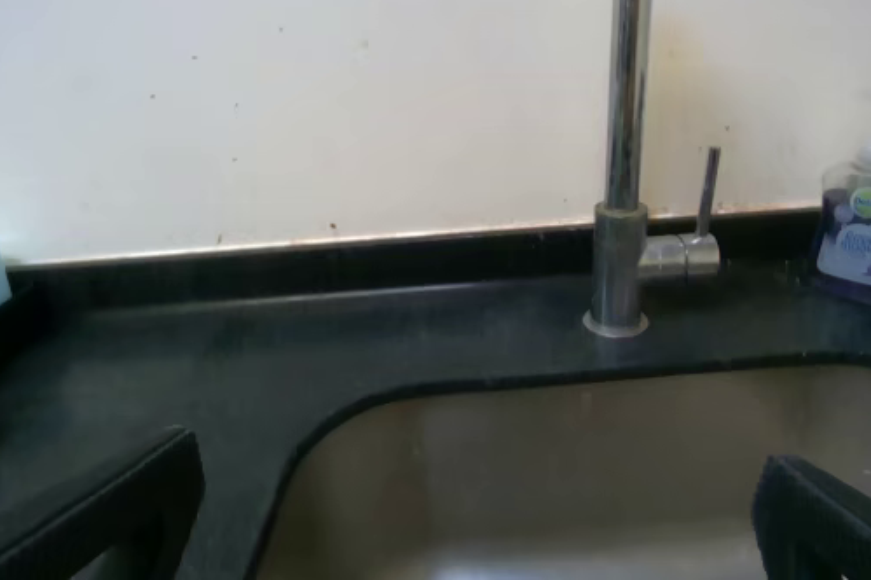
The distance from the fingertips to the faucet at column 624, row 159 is 33 centimeters.
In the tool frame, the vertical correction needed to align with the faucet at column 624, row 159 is 4 centimeters down.
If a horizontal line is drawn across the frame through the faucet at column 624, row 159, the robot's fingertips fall below it.
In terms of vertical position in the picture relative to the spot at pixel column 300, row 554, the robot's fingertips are further up.
